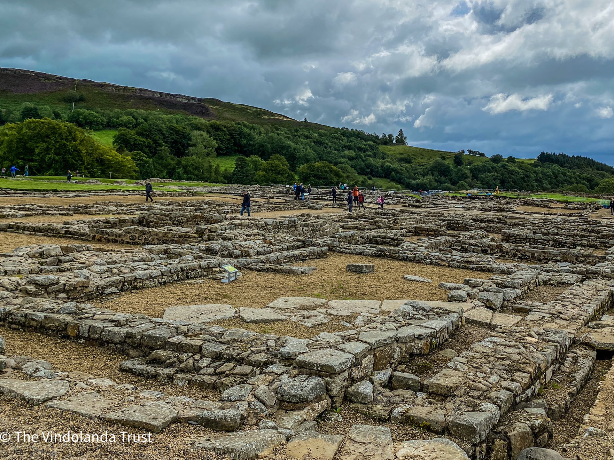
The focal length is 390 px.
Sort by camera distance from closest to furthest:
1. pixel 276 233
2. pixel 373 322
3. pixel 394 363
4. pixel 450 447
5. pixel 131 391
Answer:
pixel 450 447 < pixel 131 391 < pixel 394 363 < pixel 373 322 < pixel 276 233

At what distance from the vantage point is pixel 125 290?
28.6 ft

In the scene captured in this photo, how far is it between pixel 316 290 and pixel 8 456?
21.2ft

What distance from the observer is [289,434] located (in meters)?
3.62

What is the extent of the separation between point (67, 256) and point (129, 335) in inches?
229

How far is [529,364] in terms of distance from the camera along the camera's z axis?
495 cm

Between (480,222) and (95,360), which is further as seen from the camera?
(480,222)

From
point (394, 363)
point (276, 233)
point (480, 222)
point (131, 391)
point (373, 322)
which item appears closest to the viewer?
point (131, 391)

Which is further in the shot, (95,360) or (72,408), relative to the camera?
(95,360)

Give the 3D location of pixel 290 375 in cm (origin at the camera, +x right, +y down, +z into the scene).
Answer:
(-18, 167, 452)

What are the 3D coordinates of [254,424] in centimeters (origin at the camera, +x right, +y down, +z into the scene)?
(-50, 187, 381)

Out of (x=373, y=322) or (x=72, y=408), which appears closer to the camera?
(x=72, y=408)

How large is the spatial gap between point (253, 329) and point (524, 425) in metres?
3.90

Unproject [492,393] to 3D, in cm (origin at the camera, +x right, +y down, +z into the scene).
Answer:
(207, 183, 430)

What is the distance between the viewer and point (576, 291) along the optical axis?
864 centimetres

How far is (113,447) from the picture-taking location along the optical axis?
3301 mm

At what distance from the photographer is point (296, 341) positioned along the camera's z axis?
206 inches

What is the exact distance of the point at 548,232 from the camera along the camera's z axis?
62.8ft

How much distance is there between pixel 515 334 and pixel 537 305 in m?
2.25

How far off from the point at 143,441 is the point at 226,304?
14.1ft

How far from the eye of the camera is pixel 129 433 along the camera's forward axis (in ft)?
11.5

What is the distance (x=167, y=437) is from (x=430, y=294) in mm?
6710

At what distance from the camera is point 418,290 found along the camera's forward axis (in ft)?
30.1
